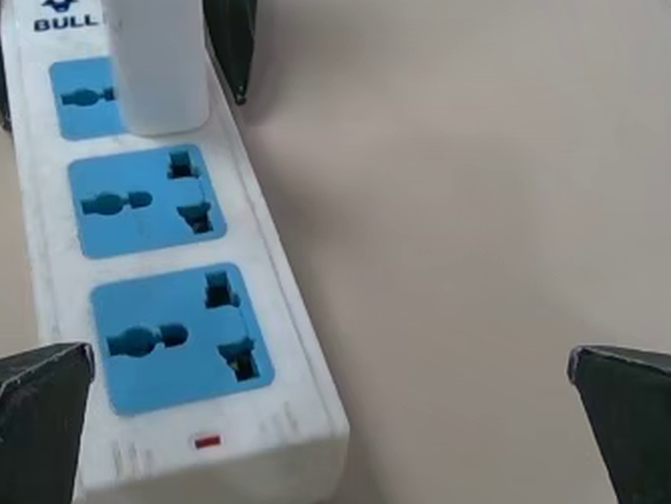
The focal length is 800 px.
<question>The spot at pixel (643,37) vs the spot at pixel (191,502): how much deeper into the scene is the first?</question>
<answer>17.2 centimetres</answer>
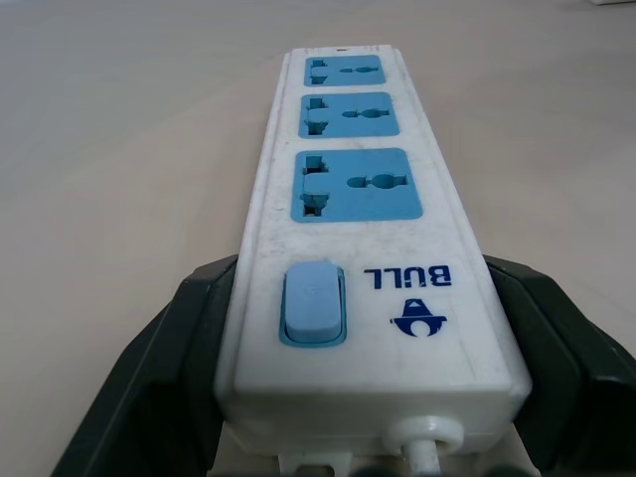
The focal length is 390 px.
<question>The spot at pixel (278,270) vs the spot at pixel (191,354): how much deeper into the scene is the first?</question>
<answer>2.2 centimetres</answer>
